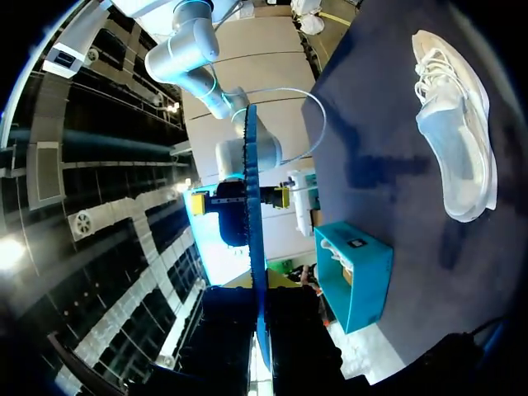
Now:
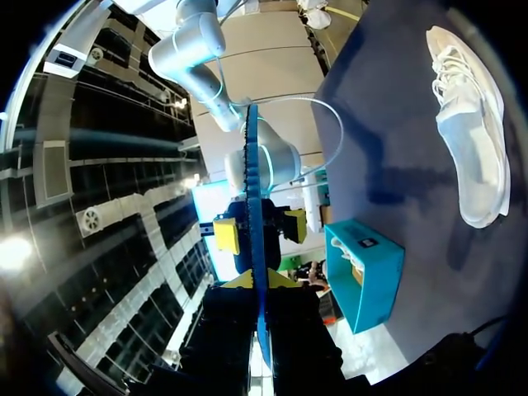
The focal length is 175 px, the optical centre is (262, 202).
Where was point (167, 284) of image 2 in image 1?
[158, 289]
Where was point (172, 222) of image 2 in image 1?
[164, 226]
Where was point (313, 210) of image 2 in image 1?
[303, 214]
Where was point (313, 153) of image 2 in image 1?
[304, 158]
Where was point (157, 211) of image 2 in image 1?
[148, 216]
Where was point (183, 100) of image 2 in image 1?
[176, 104]
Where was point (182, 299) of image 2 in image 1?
[174, 305]
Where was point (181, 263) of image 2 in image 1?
[173, 268]
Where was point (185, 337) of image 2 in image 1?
[178, 343]
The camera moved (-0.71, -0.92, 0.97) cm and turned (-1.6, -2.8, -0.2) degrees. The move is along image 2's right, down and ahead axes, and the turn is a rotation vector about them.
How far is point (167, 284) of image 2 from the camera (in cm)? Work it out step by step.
Match in image 1: (158, 289)
Lens distortion: too large to triangulate
Estimated depth ≈ 482.6 cm
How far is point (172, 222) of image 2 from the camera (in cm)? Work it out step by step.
Match in image 1: (164, 226)
Lens distortion: too large to triangulate
Estimated depth ≈ 586.7 cm
